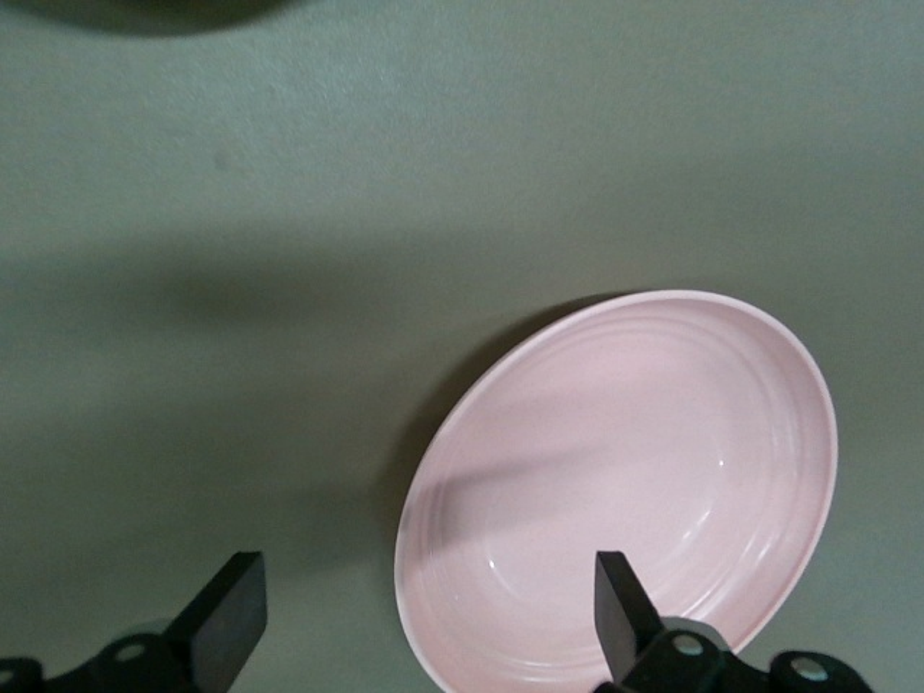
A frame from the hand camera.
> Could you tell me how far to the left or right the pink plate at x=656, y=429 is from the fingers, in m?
That's 0.092 m to the right.
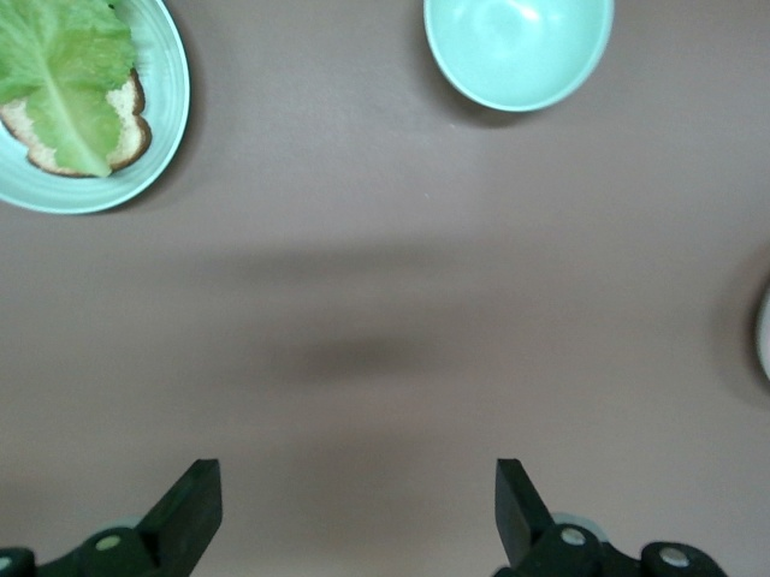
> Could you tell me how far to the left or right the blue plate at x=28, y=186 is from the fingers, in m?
That's 0.270 m to the left.
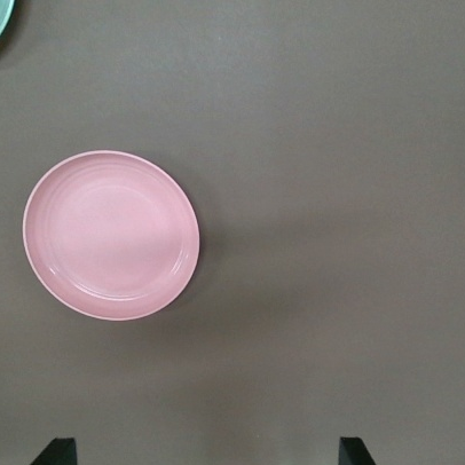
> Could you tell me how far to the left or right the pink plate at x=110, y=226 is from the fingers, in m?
That's 0.139 m to the left.
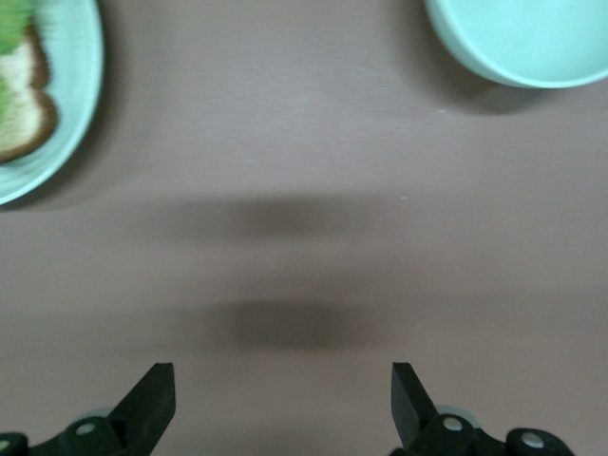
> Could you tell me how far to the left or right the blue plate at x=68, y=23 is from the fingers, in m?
That's 0.132 m to the left.
